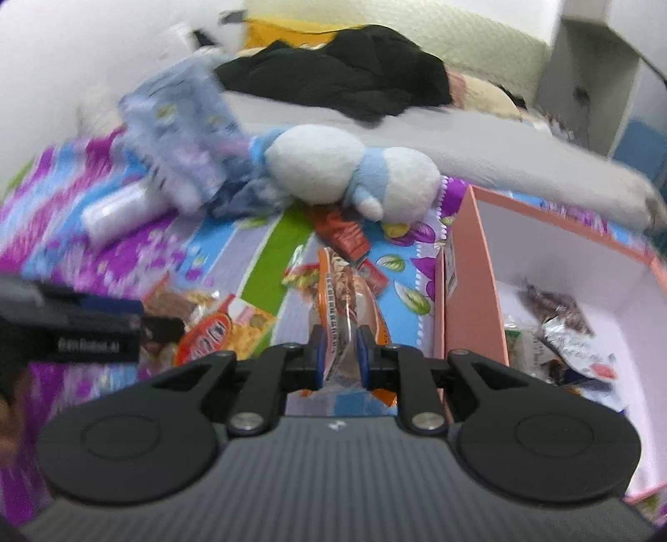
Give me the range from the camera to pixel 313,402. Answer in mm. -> 225 mm
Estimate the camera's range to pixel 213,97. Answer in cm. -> 35.8 cm
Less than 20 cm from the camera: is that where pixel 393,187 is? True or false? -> False
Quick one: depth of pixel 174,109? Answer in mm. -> 335 mm
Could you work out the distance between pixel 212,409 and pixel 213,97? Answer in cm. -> 41.7 cm
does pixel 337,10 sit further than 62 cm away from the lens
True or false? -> True
